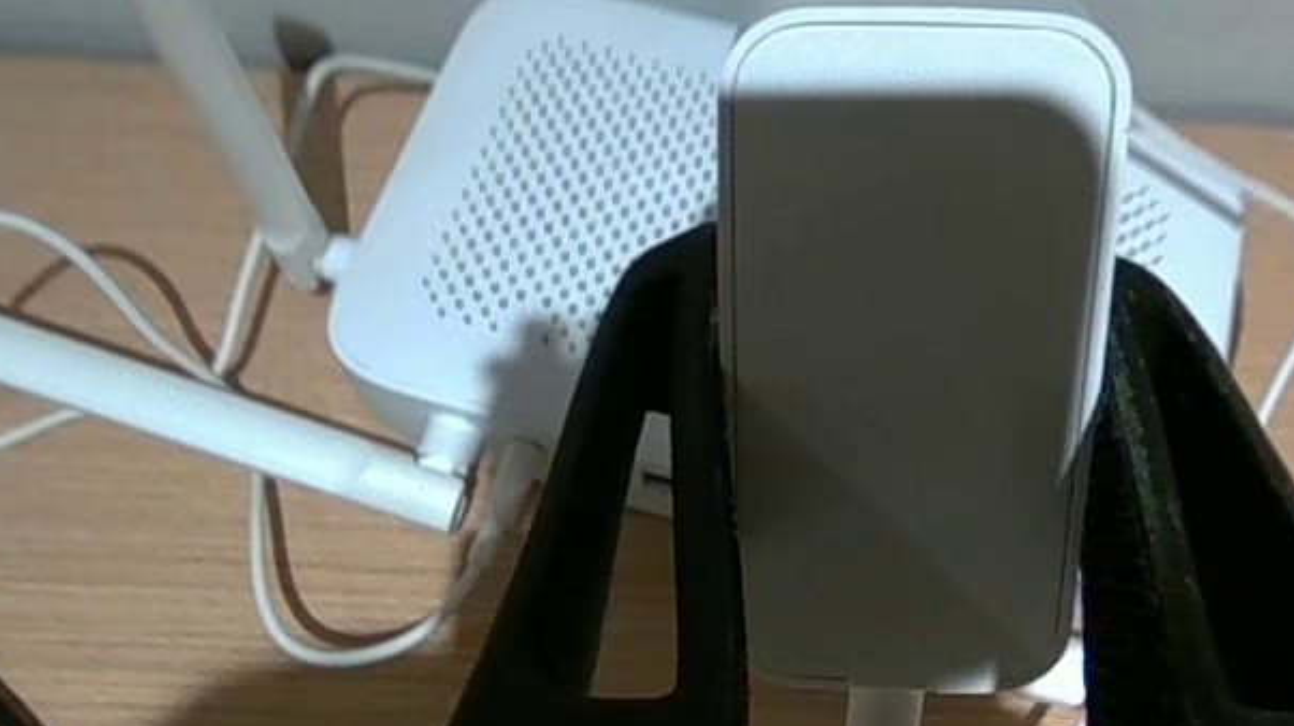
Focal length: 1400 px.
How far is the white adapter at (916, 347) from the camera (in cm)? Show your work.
True size: about 2.9 cm
Endpoints: (720, 341), (1102, 353)
Size in pixels = sqrt((1102 - 720)^2 + (353 - 341)^2) = 382 px
Distance from the camera = focal length * true size / size in pixels = 1400 * 2.9 / 382 = 10.6 cm
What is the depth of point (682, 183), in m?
0.34
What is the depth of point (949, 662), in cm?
11.9
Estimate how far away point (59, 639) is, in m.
0.32
